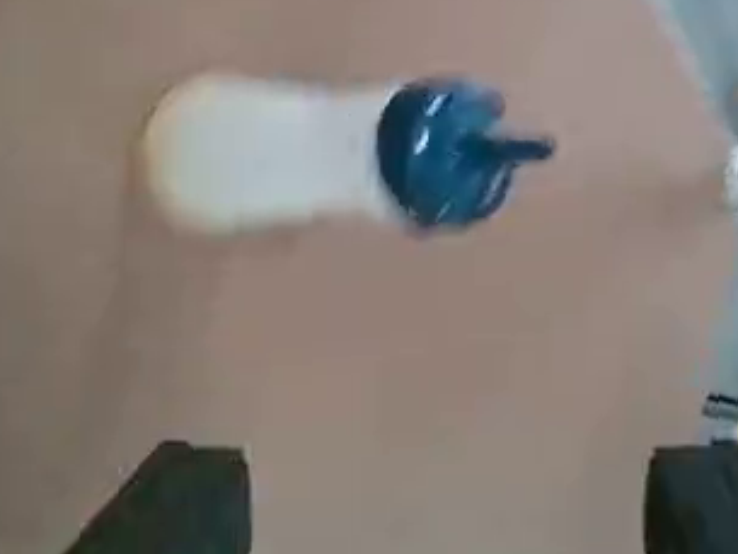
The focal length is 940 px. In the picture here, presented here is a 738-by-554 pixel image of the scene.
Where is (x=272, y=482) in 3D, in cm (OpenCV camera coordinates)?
(-4.8, 10.5, 51.4)

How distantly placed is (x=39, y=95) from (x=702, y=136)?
643mm

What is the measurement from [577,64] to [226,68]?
325 mm

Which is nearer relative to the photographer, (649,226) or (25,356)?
(25,356)

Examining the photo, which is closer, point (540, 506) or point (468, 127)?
point (468, 127)

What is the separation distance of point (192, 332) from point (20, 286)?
8.7 centimetres

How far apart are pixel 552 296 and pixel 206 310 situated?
302 mm

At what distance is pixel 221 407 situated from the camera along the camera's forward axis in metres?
0.487

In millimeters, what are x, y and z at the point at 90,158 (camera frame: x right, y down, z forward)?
(-120, -53, 427)

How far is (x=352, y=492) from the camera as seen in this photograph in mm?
555

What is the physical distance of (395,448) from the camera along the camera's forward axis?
579mm

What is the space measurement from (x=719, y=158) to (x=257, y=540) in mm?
606

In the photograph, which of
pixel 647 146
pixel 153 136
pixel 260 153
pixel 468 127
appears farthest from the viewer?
pixel 647 146

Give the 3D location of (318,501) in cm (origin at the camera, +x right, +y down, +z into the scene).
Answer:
(-2.5, 12.1, 53.7)

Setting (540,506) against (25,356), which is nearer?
(25,356)

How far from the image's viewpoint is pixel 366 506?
0.564m

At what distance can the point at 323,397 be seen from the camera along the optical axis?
53.4 cm

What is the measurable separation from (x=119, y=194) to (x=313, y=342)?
141mm

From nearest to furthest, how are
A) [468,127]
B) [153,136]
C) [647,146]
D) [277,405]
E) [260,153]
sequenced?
[468,127] < [260,153] < [153,136] < [277,405] < [647,146]

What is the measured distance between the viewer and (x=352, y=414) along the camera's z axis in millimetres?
550

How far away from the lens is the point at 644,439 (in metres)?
0.799

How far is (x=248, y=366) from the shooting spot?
0.496 metres

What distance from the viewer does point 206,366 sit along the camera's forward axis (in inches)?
18.82
